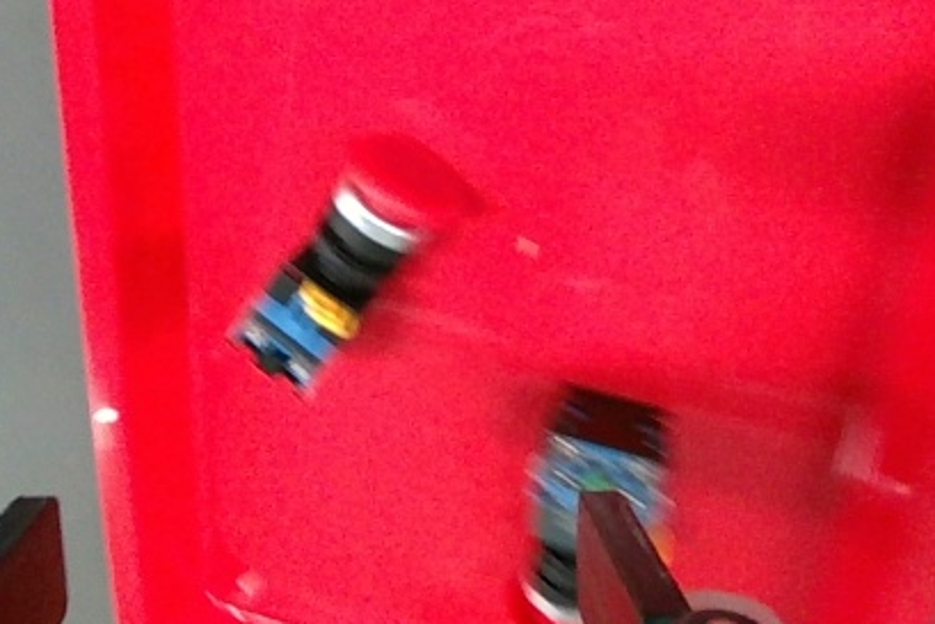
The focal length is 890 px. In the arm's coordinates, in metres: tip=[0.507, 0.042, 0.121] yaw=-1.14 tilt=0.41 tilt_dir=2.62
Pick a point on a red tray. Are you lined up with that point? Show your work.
Red tray: pixel (741, 35)
Spot straight below the gripper: (479, 294)
Gap right in the image ≈ 0.067 m
Gap up in the image ≈ 0.081 m
Image right, in the arm's axes = (cos(yaw), sin(yaw)) = (cos(-1.14), sin(-1.14)) = (0.418, -0.909)
Image up, in the arm's axes = (-sin(yaw), cos(yaw)) = (0.909, 0.418)
Move = gap right · image right + gap up · image up = 0.067 · (0.418, -0.909) + 0.081 · (0.909, 0.418) = (0.102, -0.027) m
New position = tip + move = (0.507, 0.042) + (0.102, -0.027) = (0.609, 0.015) m
Length of the move = √(0.102² + (-0.027)²) = 0.106 m
Lined up (within 0.02 m)? 0.106 ≥ 0.02, so no
